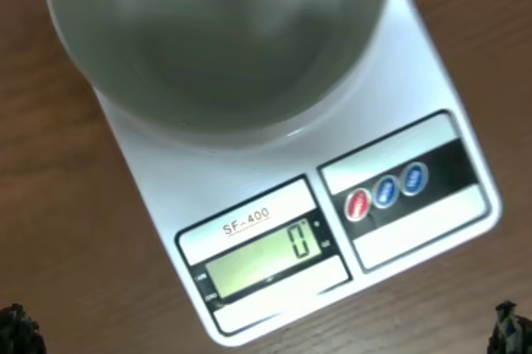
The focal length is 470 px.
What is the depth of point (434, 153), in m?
0.218
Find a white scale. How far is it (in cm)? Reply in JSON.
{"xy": [297, 218], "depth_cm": 21.9}
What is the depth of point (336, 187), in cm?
21.8
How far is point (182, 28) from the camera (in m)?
0.205
